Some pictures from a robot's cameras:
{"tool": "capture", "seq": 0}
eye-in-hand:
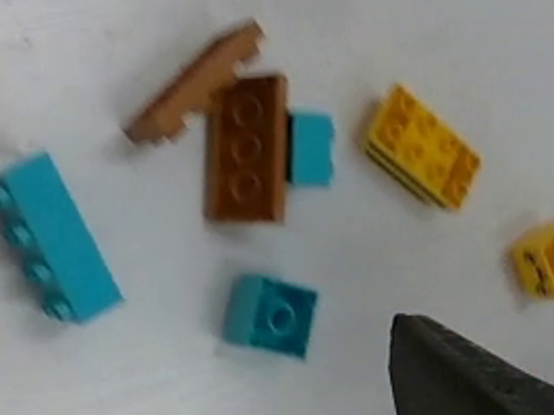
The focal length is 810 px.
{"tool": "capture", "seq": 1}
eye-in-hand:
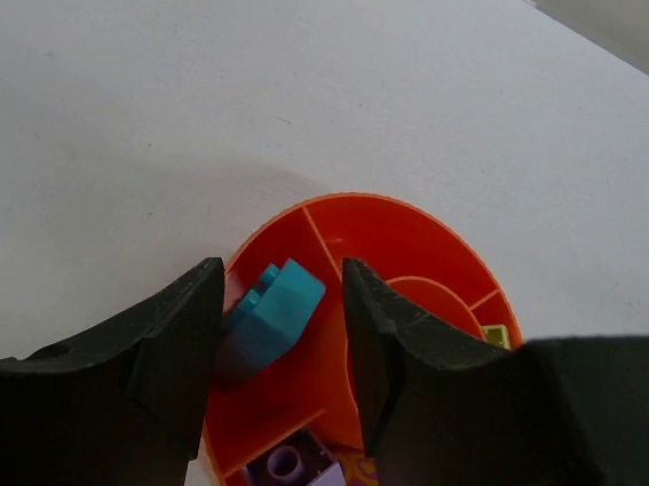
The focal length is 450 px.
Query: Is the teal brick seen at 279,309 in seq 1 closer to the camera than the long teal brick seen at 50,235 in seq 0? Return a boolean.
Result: true
